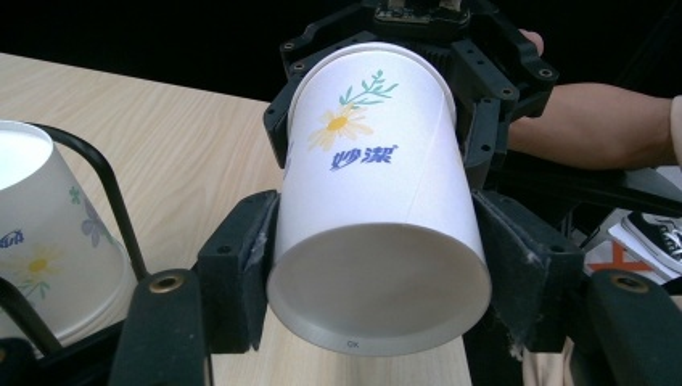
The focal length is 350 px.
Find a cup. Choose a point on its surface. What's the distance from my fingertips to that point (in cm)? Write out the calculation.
Where the fingertips would meet: pixel (371, 216), depth ≈ 11.4 cm
Cup: pixel (380, 277), depth ≈ 7.6 cm
Forward = object depth − fingertip depth = 7.6 − 11.4 = -3.8 cm
Right of the fingertips ≈ -0.1 cm
Down from the fingertips ≈ 1.1 cm
Total distance = √(forward² + right² + down²) = √((-3.8)² + (-0.1)² + 1.1²) = 4.0 cm
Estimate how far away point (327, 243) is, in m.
0.070
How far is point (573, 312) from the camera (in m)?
0.068
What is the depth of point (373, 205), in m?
0.068
